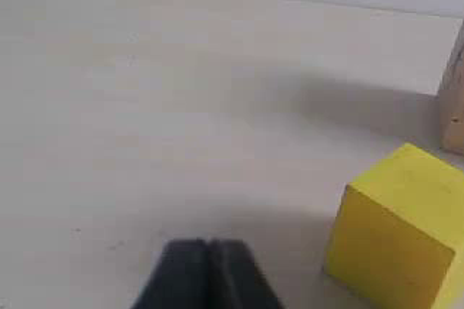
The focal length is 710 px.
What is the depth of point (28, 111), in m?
0.47
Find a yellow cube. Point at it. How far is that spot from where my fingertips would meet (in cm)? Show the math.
Where the fingertips would meet: pixel (214, 293), depth ~ 12.0 cm
Yellow cube: pixel (414, 237), depth ~ 33.1 cm
Ahead = object depth - fingertip depth = 33.1 - 12.0 = 21.1 cm
Right of the fingertips ~ 9.5 cm
Down from the fingertips ~ 3.0 cm
Straight-line distance = sqrt(ahead**2 + right**2 + down**2) = sqrt(21.1**2 + 9.5**2 + 3.0**2) = 23.3 cm
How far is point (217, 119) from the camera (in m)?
0.49
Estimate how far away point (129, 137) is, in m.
0.46
